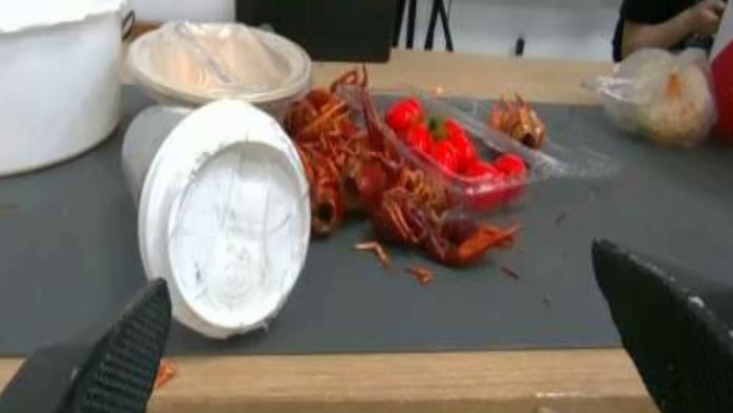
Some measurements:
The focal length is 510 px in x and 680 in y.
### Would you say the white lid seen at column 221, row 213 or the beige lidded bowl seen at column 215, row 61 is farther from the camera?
the beige lidded bowl

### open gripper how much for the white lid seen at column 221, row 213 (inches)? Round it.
4 in

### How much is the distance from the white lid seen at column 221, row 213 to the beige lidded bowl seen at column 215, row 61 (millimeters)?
234 mm

